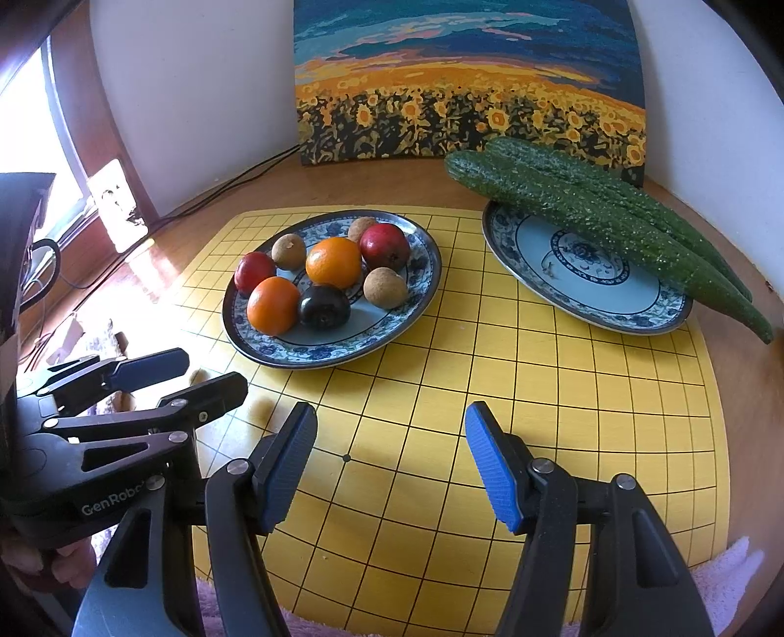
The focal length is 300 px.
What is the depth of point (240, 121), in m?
0.365
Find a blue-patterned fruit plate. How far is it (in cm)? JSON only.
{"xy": [303, 348], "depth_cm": 16.4}
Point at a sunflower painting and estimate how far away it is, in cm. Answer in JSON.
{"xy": [426, 78], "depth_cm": 28.0}
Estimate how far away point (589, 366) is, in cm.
13.9
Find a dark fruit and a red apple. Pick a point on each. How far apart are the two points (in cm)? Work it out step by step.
Dark fruit: at (325, 308), depth ≈ 15.5 cm
Red apple: at (382, 244), depth ≈ 17.4 cm
Gap across the image ≈ 4.9 cm
Depth gap = 17.4 - 15.5 = 1.9 cm
Distance = √(gap across the image² + depth gap²) = √(4.9² + 1.9²) = 5.3 cm
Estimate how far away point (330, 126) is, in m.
0.341
